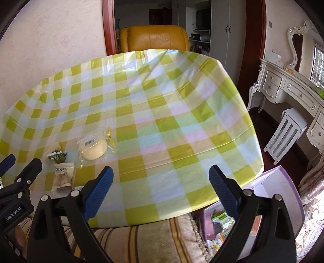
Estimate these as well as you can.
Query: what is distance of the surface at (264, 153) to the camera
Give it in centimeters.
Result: 94.0
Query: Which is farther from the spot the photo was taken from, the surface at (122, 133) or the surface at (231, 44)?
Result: surface at (231, 44)
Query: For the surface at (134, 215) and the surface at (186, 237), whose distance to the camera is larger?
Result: surface at (134, 215)
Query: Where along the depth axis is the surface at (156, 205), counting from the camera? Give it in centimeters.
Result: 19.2
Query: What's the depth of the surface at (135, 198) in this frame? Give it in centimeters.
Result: 20.2
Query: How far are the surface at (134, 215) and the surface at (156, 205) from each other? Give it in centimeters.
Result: 4.4
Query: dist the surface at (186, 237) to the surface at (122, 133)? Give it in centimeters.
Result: 28.0
